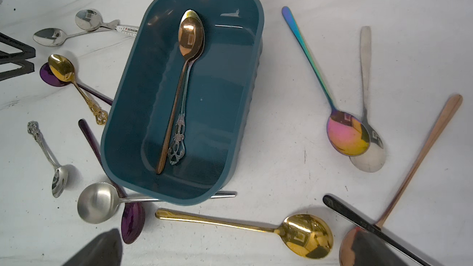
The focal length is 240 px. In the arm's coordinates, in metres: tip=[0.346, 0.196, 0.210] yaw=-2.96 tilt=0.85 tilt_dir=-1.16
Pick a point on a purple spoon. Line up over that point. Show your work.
Purple spoon: at (133, 212)
Spot straight below the gripper: (279, 220)
Gap right in the picture ≈ -0.181 m
Gap up in the picture ≈ 0.005 m
Picture right, in the arm's axes = (cos(yaw), sin(yaw)) = (cos(-2.96), sin(-2.96)) = (-0.984, -0.181)
Picture up, in the arm's axes = (-sin(yaw), cos(yaw)) = (0.181, -0.984)
Move = gap right · picture right + gap up · picture up = -0.181 · (-0.984, -0.181) + 0.005 · (0.181, -0.984) = (0.179, 0.028) m
Target = tip + move = (0.346, 0.196) + (0.179, 0.028) = (0.525, 0.224) m
Distance to move = √(0.179² + 0.028²) = 0.181 m
Lined up to begin with (within 0.02 m)? 0.181 ≥ 0.02, so no
